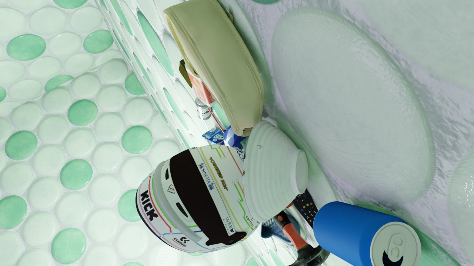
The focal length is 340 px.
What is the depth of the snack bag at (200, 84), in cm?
88.7
